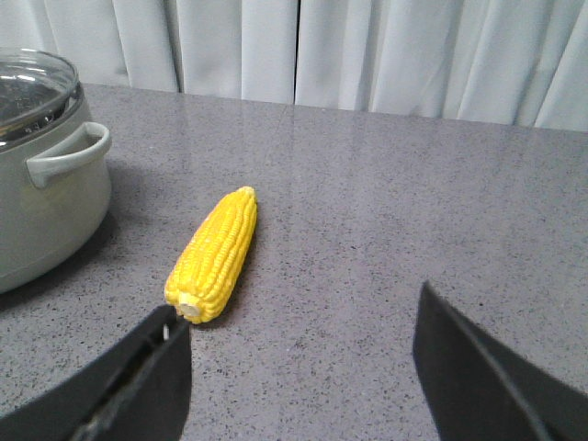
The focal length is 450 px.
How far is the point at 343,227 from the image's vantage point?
486mm

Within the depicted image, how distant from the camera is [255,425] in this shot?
30.1 cm

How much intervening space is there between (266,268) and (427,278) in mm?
151

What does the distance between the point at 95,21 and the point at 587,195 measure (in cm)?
75.1

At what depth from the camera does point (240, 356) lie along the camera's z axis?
0.34 meters

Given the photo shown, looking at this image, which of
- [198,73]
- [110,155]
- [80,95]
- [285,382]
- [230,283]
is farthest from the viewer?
[198,73]

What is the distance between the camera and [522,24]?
637 mm

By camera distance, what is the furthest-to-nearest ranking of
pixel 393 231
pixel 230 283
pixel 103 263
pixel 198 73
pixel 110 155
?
pixel 198 73 → pixel 110 155 → pixel 393 231 → pixel 103 263 → pixel 230 283

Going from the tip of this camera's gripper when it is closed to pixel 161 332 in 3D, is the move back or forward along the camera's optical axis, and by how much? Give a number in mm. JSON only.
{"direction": "back", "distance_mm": 19}

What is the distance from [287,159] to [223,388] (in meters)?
0.34

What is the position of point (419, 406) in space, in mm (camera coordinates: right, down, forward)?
(90, 137, 319)

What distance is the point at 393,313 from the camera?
15.27 inches

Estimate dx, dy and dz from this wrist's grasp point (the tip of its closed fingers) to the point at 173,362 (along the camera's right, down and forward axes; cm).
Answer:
(-3.0, 0.2, -1.4)

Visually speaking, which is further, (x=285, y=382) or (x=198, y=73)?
(x=198, y=73)

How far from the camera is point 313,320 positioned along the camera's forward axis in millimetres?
377

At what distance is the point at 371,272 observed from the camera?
429mm

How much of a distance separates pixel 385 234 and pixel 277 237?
11.5cm

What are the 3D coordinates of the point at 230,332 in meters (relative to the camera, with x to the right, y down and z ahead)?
(-0.049, 0.098, 0.363)

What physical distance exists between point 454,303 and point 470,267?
0.189ft

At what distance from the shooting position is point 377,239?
1.544 feet

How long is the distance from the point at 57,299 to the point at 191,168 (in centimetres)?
24.0

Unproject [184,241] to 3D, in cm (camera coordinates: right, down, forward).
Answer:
(-10.7, 3.1, 45.5)

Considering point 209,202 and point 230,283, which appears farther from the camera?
point 209,202

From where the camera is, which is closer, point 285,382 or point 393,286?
point 285,382

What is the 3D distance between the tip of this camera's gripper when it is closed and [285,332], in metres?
0.26

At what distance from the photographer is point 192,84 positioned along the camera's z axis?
0.77 m

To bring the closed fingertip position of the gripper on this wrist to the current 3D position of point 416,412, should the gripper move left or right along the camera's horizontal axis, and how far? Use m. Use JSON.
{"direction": "right", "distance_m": 0.084}
